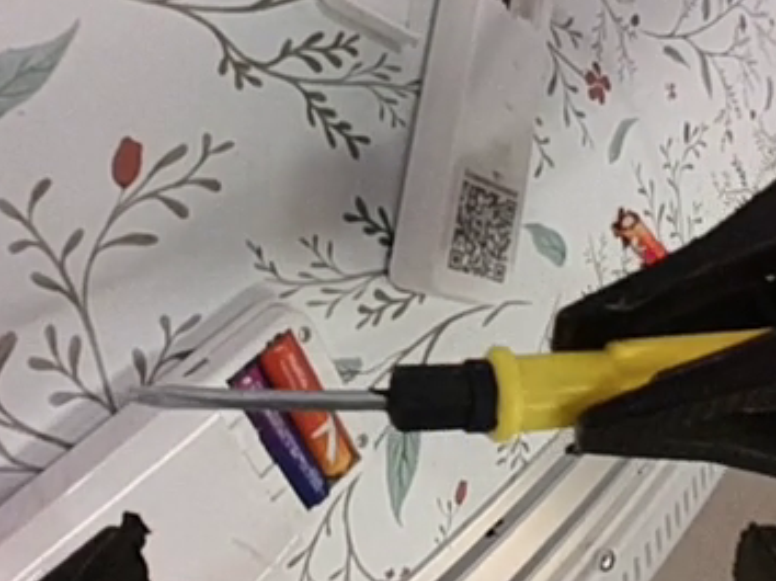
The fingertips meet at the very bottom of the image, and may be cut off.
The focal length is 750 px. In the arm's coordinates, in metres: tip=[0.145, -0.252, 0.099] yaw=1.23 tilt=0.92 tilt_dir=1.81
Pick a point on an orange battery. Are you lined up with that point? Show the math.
Orange battery: pixel (286, 365)
Going straight down, the gripper lands at: (161, 436)
Error right in the image ≈ 0.033 m
Error up in the image ≈ 0.013 m
Image right, in the arm's axes = (cos(yaw), sin(yaw)) = (cos(1.23), sin(1.23)) = (0.334, 0.942)
Image up, in the arm's axes = (-sin(yaw), cos(yaw)) = (-0.942, 0.334)
Move = error right · image right + error up · image up = 0.033 · (0.334, 0.942) + 0.013 · (-0.942, 0.334) = (-0.001, 0.035) m
New position = tip + move = (0.145, -0.252) + (-0.001, 0.035) = (0.144, -0.217) m
Distance to move = √((-0.001)² + 0.035²) = 0.035 m
Lined up (within 0.02 m)? 0.035 ≥ 0.02, so no
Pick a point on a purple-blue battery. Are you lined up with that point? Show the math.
Purple-blue battery: pixel (281, 441)
Going straight down, the gripper lands at: (161, 436)
Error right in the image ≈ 0.031 m
Error up in the image ≈ -0.007 m
Image right, in the arm's axes = (cos(yaw), sin(yaw)) = (cos(1.23), sin(1.23)) = (0.334, 0.942)
Image up, in the arm's axes = (-sin(yaw), cos(yaw)) = (-0.942, 0.334)
Move = error right · image right + error up · image up = 0.031 · (0.334, 0.942) + (-0.007) · (-0.942, 0.334) = (0.017, 0.027) m
New position = tip + move = (0.145, -0.252) + (0.017, 0.027) = (0.162, -0.225) m
Distance to move = √(0.017² + 0.027²) = 0.032 m
Lined up (within 0.02 m)? 0.032 ≥ 0.02, so no
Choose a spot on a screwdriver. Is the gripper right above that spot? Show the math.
Screwdriver: pixel (505, 393)
Going straight down, the gripper lands at: (161, 436)
Error right in the image ≈ 0.035 m
Error up in the image ≈ 0.017 m
Image right, in the arm's axes = (cos(yaw), sin(yaw)) = (cos(1.23), sin(1.23)) = (0.334, 0.942)
Image up, in the arm's axes = (-sin(yaw), cos(yaw)) = (-0.942, 0.334)
Move = error right · image right + error up · image up = 0.035 · (0.334, 0.942) + 0.017 · (-0.942, 0.334) = (-0.004, 0.039) m
New position = tip + move = (0.145, -0.252) + (-0.004, 0.039) = (0.141, -0.213) m
Distance to move = √((-0.004)² + 0.039²) = 0.039 m
Lined up (within 0.02 m)? 0.039 ≥ 0.02, so no
